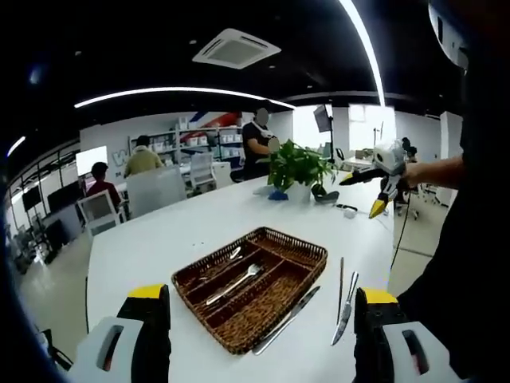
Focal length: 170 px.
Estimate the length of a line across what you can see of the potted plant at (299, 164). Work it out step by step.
Physical size ~ 26.8 cm
Edges: (280, 191), (311, 150)
Size in the image = sqrt((311 - 280)**2 + (191 - 150)**2) = 51 px
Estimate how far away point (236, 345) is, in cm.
20.3
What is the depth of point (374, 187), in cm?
116.6
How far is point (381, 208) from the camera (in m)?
0.307
